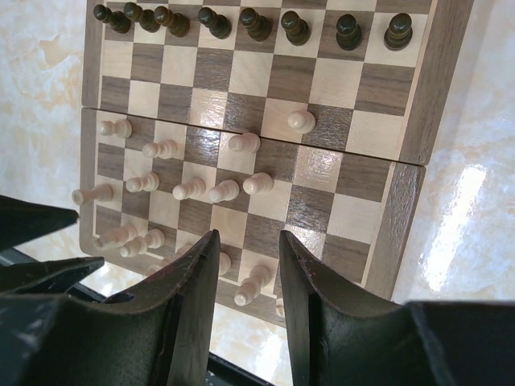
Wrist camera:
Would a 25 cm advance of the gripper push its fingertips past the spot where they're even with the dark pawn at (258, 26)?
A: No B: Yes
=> B: Yes
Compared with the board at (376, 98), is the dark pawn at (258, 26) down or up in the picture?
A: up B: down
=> A: up
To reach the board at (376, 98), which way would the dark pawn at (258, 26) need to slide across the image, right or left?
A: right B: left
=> A: right
